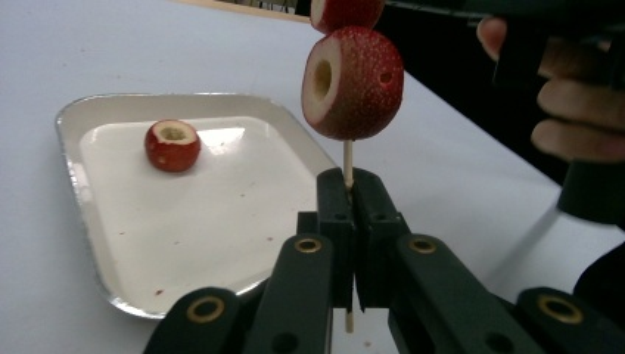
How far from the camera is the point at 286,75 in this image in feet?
1.156

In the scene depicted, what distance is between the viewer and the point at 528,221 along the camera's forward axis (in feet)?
1.008

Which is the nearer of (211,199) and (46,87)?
(211,199)

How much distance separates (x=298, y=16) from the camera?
545 millimetres

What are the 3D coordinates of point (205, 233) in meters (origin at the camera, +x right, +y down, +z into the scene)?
(-0.057, 0.030, 0.168)

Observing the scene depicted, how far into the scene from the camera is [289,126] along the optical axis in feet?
0.834

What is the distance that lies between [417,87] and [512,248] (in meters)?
0.304

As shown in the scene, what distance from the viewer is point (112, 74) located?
24.3cm

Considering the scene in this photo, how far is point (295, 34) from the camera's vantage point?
46.6 cm

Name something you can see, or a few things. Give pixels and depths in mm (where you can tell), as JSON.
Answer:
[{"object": "skewer", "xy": [348, 162]}, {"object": "tray", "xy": [89, 214], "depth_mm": 145}]

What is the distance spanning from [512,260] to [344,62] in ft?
0.820

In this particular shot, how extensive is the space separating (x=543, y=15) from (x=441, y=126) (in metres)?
0.283

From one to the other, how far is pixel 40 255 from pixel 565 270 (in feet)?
1.175

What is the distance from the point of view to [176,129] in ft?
0.625

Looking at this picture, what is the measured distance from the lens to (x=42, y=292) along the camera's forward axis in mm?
125

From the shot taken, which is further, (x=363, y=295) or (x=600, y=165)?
(x=600, y=165)

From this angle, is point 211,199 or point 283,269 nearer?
point 283,269

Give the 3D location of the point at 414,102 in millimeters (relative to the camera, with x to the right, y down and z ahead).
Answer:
(141, -103, 440)
